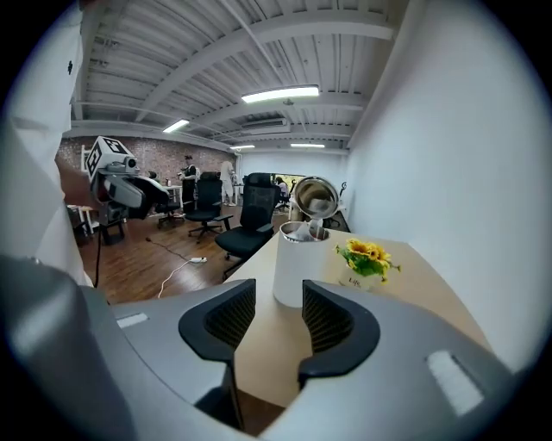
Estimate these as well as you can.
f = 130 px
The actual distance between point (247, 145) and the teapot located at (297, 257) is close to 6.33 metres.
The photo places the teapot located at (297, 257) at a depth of 0.29 metres.
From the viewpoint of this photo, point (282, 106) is 2.27 metres away.
